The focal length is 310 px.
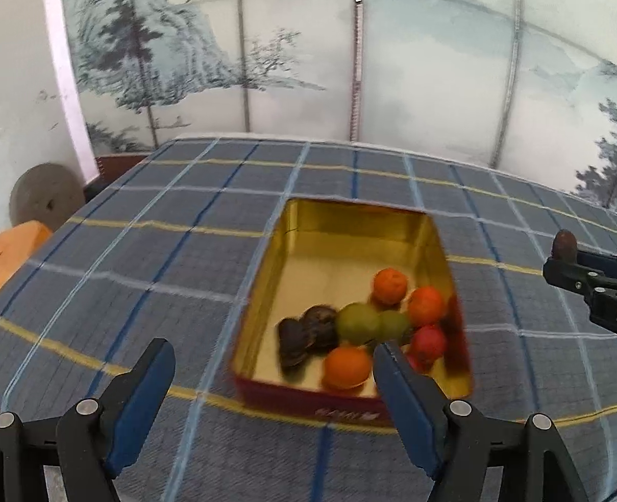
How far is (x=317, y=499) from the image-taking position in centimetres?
16.5

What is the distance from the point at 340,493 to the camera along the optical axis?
0.169 meters

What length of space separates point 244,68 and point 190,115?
0.339 m

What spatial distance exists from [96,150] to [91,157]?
0.196 feet

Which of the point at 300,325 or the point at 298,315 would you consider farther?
the point at 298,315

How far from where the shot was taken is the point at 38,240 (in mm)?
617

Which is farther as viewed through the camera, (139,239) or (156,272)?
(139,239)

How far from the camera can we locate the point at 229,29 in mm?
958

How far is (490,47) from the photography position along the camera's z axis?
675 mm

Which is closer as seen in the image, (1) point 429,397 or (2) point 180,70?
(1) point 429,397

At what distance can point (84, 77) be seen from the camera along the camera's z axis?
1112 millimetres

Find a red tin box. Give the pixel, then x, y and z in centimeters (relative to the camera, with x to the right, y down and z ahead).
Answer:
(302, 400), at (-0.2, 10.0, 19.3)

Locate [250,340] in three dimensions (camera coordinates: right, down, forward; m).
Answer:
(-0.047, 0.075, 0.252)

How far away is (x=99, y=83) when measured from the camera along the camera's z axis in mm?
1133

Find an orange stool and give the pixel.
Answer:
[0, 265]

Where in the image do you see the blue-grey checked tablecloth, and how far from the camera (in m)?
[169, 280], 0.321 m

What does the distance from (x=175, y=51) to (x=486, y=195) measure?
125.0 cm

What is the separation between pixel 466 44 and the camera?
0.693 m

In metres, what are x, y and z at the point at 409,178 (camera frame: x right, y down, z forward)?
(0.183, -0.130, 0.536)

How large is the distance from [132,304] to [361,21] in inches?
36.09

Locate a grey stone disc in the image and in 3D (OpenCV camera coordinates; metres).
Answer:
(43, 197), at (-1.289, -0.276, 1.115)
